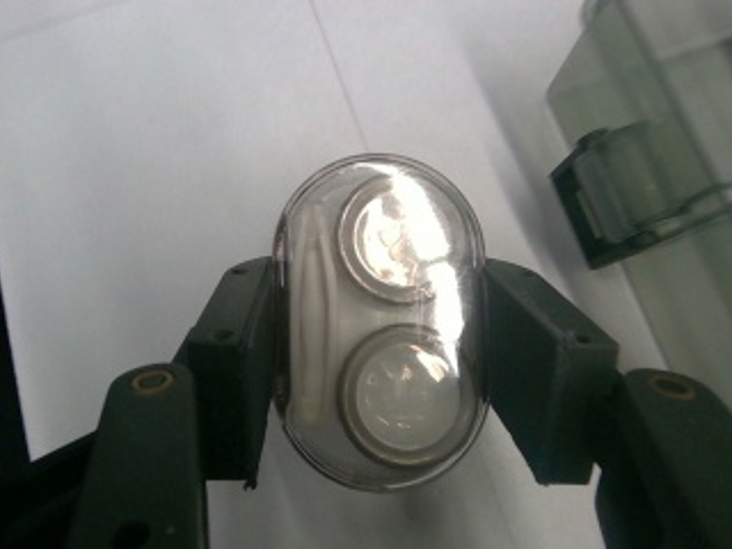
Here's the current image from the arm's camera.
Seen from the camera, the point at [293, 257] lies at a depth of 8.3 centimeters.
The point at [490, 323] has a depth from the camera of 8.8 centimeters.
The z-distance from the camera to the point at [202, 101] is 14.1 centimeters.
Along the camera's viewing axis, the point at [367, 511] is 12.0 centimeters out.
Between the point at [605, 74] and the point at [360, 396], the greater distance from the camera belongs to the point at [605, 74].
In camera coordinates, the point at [14, 371] has a depth of 12.5 centimeters.
Straight-line distance, the point at [14, 371] to the point at [202, 101]: 9.0 centimeters.
